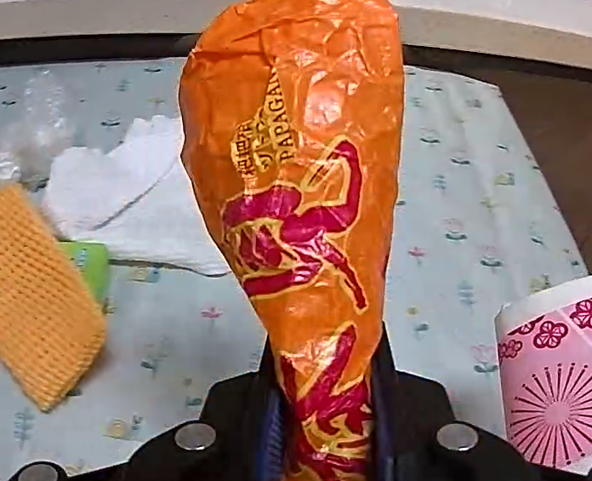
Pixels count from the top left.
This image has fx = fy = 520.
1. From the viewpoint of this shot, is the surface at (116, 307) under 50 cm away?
Yes
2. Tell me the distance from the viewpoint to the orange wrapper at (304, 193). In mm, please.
95 mm
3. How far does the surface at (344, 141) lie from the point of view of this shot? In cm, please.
9.8 cm
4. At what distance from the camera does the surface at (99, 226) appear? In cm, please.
31.3 cm
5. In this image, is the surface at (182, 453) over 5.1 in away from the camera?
No
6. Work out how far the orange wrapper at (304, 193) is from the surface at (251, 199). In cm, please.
1.0 cm
